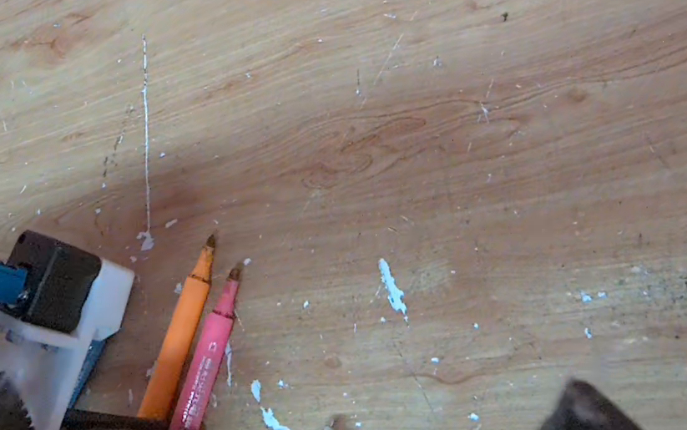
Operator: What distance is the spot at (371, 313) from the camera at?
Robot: 31.4cm
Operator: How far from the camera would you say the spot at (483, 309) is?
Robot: 29.4cm
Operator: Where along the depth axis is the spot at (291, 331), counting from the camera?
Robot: 32.7cm
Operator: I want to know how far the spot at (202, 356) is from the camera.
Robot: 33.2cm
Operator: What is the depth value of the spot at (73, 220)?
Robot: 41.6cm
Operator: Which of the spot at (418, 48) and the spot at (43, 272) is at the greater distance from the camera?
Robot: the spot at (418, 48)
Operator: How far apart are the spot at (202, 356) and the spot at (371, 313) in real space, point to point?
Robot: 9.9cm
